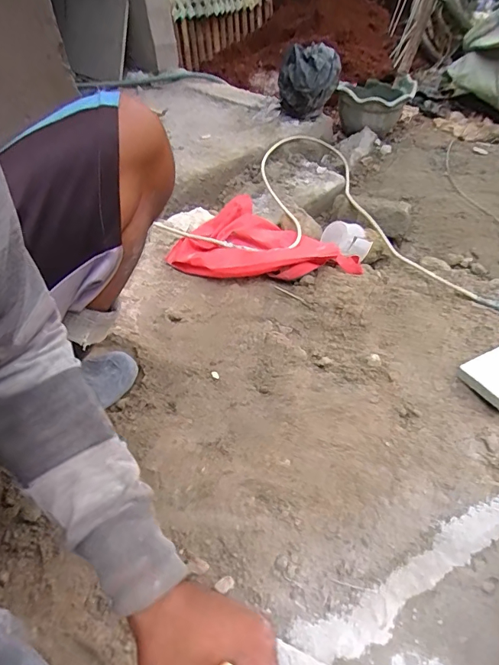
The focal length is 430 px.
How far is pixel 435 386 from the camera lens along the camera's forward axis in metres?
0.72

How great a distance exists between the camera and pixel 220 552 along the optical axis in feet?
1.75

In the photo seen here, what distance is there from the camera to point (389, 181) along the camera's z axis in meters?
1.31

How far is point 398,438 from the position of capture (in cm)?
64.2

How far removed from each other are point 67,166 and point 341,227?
751 mm

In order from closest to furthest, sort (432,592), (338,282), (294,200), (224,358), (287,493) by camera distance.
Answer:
(432,592)
(287,493)
(224,358)
(338,282)
(294,200)

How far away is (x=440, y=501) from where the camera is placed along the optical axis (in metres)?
0.57

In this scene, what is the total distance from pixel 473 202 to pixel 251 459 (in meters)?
0.98

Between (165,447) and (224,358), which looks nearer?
(165,447)

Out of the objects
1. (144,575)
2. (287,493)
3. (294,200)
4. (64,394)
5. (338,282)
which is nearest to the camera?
(144,575)

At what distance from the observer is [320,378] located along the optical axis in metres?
0.74

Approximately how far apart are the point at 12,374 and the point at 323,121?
132.8 cm

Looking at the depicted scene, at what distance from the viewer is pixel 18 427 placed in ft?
1.05

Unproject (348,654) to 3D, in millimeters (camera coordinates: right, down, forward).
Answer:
(107, 349, 465)

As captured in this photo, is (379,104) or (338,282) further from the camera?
(379,104)

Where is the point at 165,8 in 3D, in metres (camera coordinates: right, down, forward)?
(-0.315, -1.214, 1.617)

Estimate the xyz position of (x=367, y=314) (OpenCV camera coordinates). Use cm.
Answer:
(23.7, -3.5, 86.7)

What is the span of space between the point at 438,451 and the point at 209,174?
3.023 ft

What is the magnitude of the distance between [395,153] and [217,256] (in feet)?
2.50

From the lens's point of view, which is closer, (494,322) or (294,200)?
(494,322)

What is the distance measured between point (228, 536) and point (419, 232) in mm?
949

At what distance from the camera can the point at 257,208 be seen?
1198 mm

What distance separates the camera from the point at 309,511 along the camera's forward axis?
0.57m
